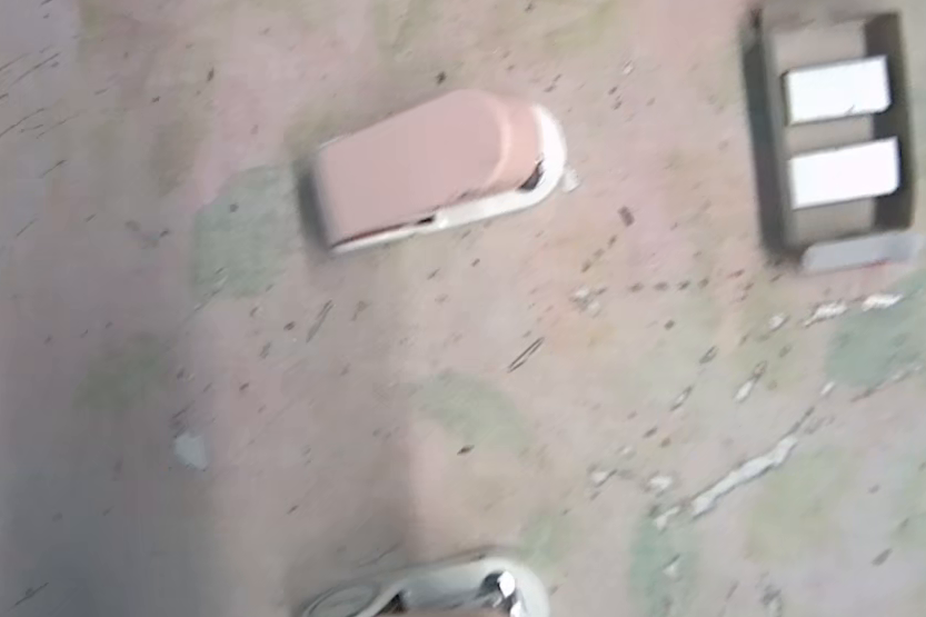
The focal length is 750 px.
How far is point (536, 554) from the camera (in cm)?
21.2
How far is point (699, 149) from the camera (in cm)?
19.9
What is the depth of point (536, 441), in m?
0.210
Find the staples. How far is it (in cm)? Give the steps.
Pixel: (838, 90)
Opposite edges: (785, 98), (888, 82)
Apparent size = √((888 - 785)² + (98 - 82)²) = 104 px
Actual size ≈ 2.5 cm
Distance = focal length × actual size / apparent size = 750 × 2.5 / 104 = 18.0 cm
